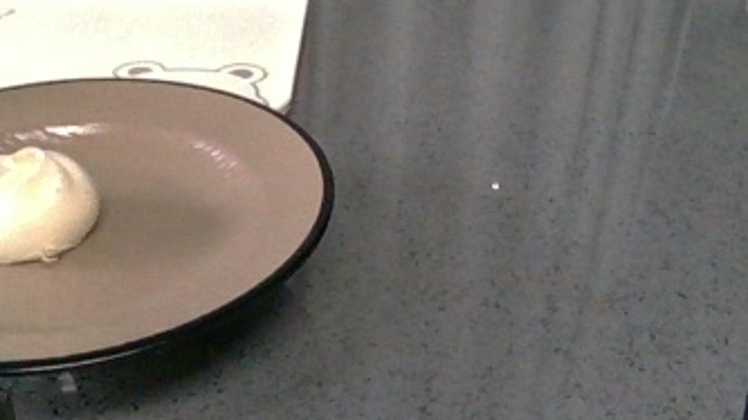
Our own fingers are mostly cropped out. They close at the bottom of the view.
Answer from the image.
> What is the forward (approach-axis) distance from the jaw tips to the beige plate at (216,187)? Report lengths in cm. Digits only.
28
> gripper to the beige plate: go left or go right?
left
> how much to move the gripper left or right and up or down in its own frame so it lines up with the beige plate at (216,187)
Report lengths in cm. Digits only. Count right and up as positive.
[-4, -13]
